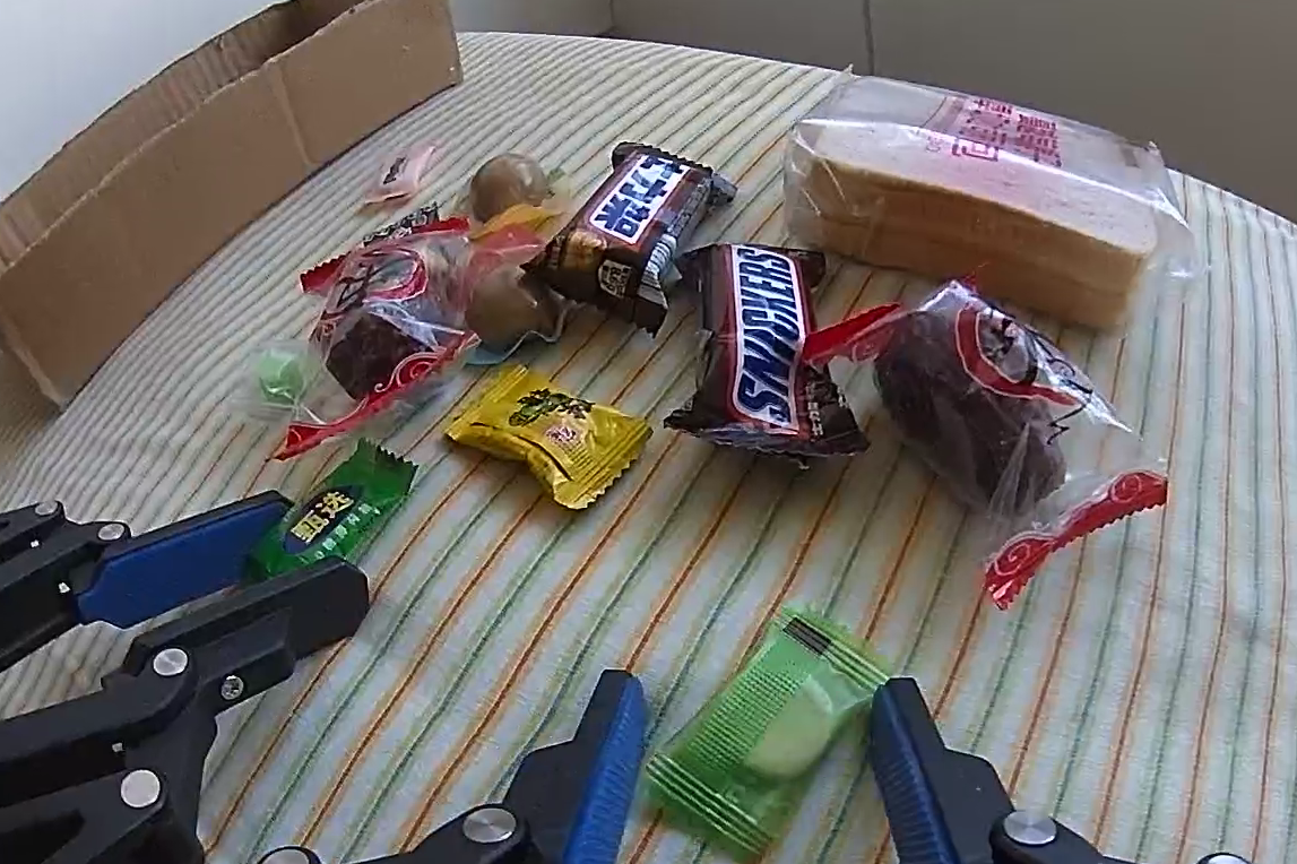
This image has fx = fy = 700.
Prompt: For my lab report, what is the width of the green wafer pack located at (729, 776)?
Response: 2.1 centimetres, roughly.

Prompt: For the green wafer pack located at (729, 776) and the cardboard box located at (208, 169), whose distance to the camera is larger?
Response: Probably the cardboard box.

